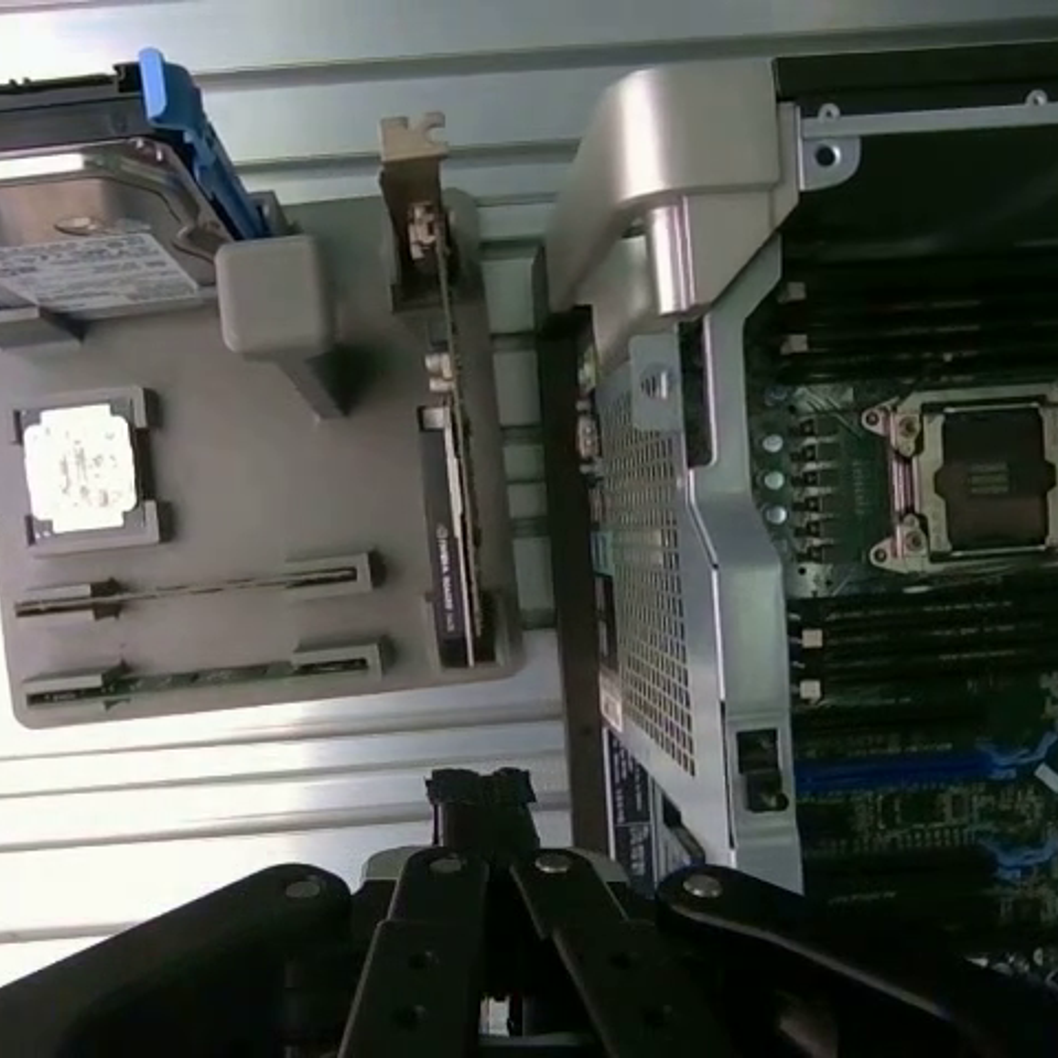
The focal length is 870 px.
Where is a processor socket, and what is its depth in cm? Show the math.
Location: (988, 463)
Opposite edges: (981, 390), (993, 561)
Span in the image = √((993 - 981)² + (561 - 390)²) = 171 px
Physical span ≈ 7.1 cm
Distance = focal length × physical span / span in the image = 870 × 7.1 / 171 = 36.1 cm
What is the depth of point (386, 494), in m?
0.360
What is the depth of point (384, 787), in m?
0.373
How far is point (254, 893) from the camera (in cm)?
9.9
